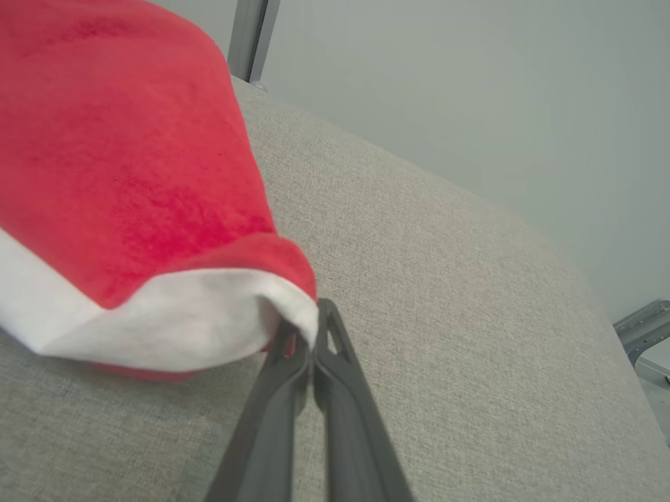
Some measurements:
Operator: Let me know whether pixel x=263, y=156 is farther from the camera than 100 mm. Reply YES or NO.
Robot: YES
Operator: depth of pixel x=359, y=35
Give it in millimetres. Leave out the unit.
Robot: 555
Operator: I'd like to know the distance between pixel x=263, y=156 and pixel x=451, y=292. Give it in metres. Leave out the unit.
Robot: 0.147
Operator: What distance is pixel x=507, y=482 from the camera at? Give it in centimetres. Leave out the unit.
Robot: 14.4
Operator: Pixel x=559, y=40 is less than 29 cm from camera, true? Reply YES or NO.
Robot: NO
